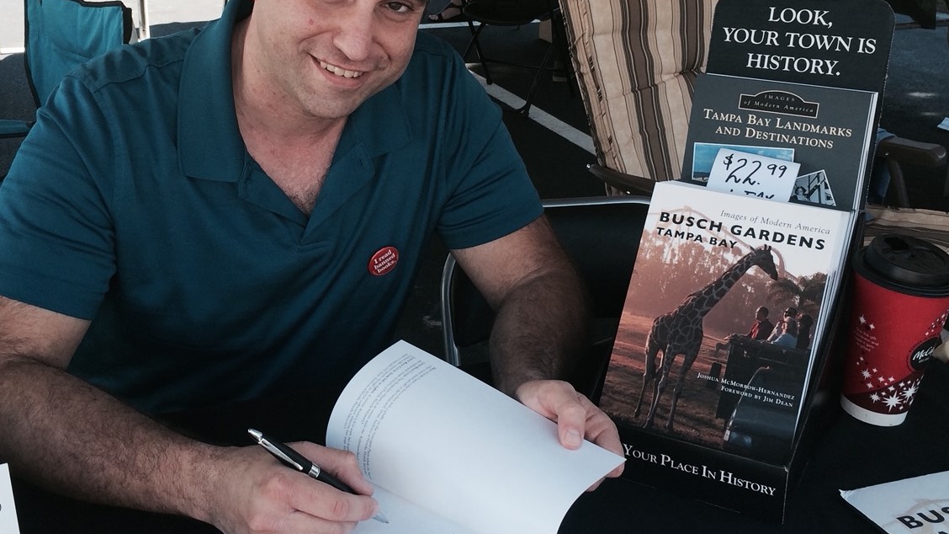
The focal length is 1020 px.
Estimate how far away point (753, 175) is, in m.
1.177
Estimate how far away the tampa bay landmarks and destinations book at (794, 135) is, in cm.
117.9
